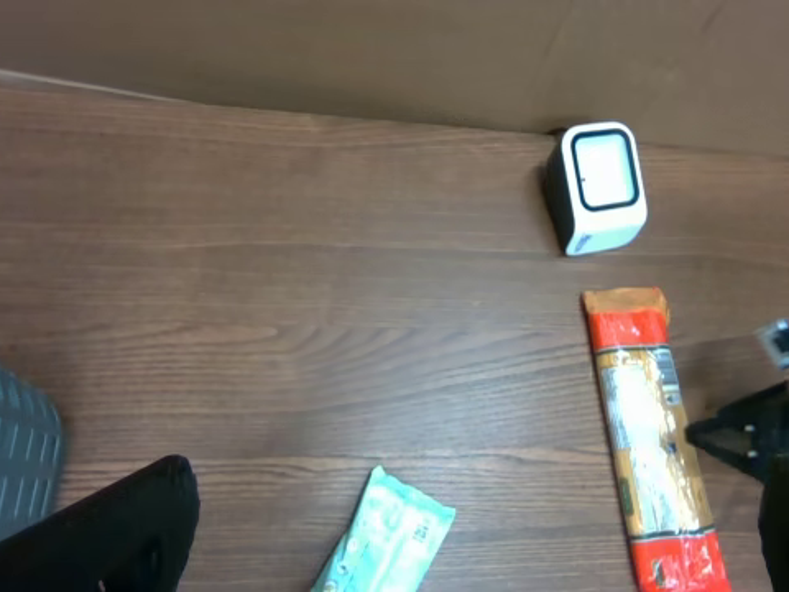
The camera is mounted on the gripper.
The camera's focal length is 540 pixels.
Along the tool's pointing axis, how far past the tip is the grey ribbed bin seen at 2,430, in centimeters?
Still 19.8 centimeters.
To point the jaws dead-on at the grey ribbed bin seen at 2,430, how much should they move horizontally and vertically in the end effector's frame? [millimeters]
The sideways and vertical offset from the gripper's axis to the grey ribbed bin seen at 2,430 is 304 millimeters left and 155 millimeters down.
